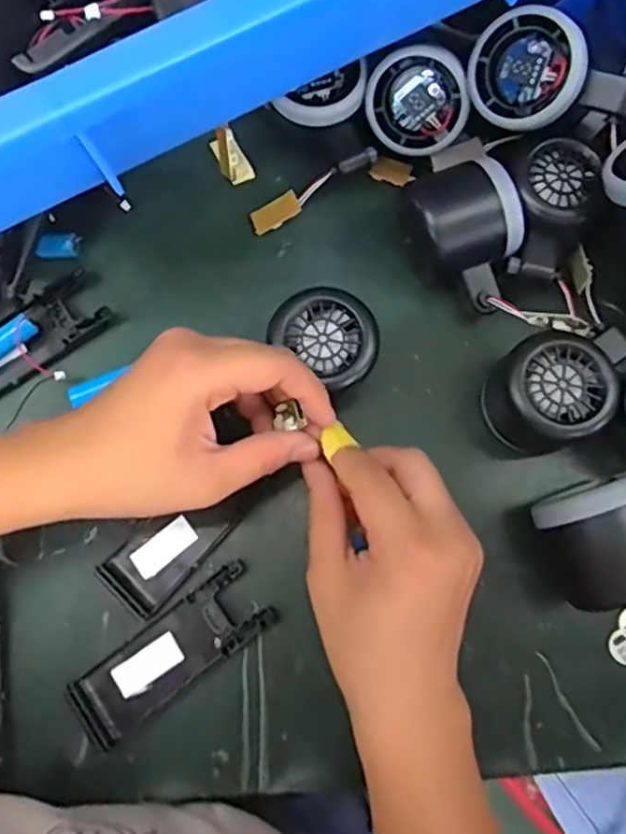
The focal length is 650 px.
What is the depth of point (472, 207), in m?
0.342
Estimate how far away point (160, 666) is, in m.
0.327
